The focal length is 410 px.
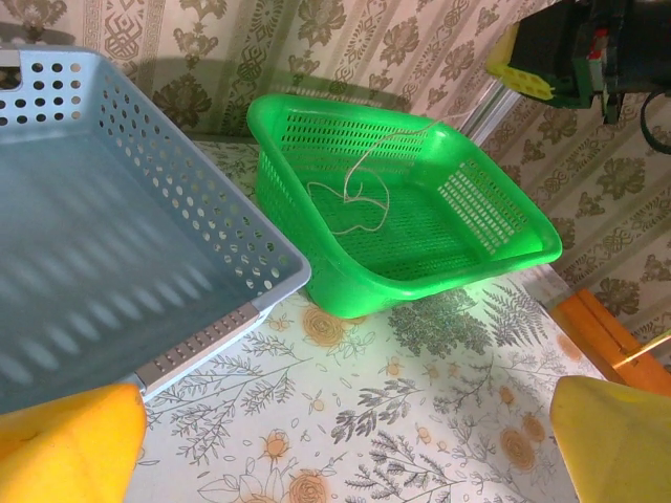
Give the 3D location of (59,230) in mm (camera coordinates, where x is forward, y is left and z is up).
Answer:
(321, 222, 18)

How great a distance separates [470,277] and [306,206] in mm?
158

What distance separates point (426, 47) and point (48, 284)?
571mm

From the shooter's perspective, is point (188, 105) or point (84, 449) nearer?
point (84, 449)

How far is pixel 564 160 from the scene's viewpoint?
71.0 cm

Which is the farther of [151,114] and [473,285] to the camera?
[473,285]

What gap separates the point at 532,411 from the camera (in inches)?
16.91

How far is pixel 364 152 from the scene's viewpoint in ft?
1.811

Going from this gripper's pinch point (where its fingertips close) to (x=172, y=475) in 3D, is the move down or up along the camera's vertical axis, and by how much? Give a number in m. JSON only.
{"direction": "down", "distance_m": 0.104}

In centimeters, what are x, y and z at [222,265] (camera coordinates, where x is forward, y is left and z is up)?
(36.1, 10.3, -1.2)

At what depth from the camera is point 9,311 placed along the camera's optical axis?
266 mm

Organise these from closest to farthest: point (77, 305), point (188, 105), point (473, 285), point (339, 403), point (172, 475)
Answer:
point (172, 475)
point (77, 305)
point (339, 403)
point (188, 105)
point (473, 285)

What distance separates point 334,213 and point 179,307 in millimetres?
231

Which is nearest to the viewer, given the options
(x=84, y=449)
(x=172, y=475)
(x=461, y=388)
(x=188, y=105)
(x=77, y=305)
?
(x=84, y=449)

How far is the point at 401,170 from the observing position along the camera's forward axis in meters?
0.616

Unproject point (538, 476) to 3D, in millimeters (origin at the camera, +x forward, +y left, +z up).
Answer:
(375, -185, -208)

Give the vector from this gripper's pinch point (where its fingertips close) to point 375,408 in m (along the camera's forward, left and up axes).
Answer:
(0.254, -0.030, -0.099)

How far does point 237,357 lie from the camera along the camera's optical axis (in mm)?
321

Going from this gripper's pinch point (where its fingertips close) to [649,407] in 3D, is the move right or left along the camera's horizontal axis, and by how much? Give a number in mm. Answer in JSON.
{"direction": "right", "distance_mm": 54}

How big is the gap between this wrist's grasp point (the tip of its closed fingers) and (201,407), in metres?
0.227

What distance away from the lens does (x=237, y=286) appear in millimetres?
358

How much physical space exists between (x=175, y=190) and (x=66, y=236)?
0.303 ft

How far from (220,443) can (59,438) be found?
0.230 m

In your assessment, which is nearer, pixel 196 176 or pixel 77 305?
pixel 77 305

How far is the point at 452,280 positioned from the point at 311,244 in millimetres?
123

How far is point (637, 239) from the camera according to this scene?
64.0cm

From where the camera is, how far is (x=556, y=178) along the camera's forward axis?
28.51 inches
